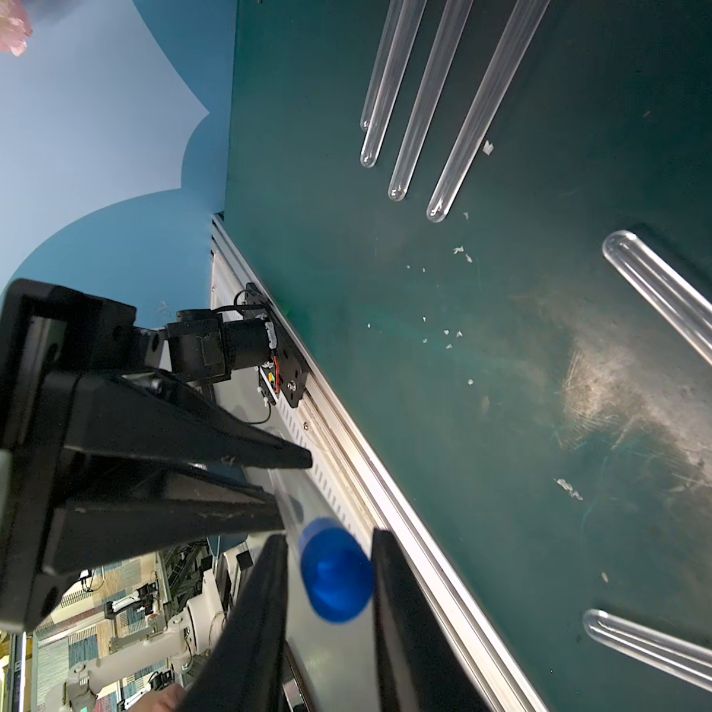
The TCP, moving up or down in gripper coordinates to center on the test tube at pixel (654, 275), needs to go 2.9 cm up.
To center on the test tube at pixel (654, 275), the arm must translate right.
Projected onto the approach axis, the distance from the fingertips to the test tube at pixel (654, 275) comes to 10.8 cm.
